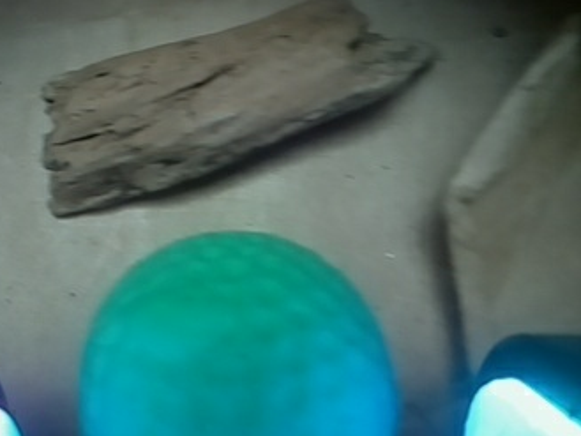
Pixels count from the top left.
Quick one: depth of the green ball seen at (237, 396)? (in centimetres)
6.0 cm
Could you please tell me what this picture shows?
It shows a round green object with a bluish lower part, close to the camera, on a pale surface with a rough brown piece that looks like wood behind it.
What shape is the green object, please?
Round, like a ball.
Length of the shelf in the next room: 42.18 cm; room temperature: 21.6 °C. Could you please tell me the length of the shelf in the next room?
The shelf in the next room is 42.18 cm long.
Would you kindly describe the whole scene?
A blurry, round green object with a blue tint towards its lower part sits in the foreground on a pale, greyish surface. Behind it lies a weathered, brownish piece that looks like wood, and another brownish object is partly visible on the right. Dark shapes with bright, bluish-white areas, probably parts of the gripper, show at the lower corners.
